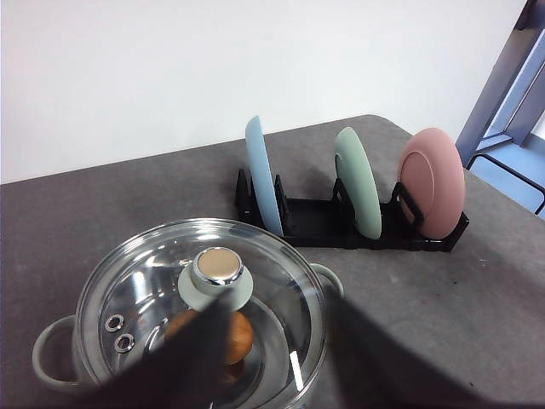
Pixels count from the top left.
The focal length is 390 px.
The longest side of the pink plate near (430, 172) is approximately 17.7 cm.
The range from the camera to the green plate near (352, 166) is 59.0 cm.
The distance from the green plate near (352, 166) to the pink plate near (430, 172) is 14.8 cm.
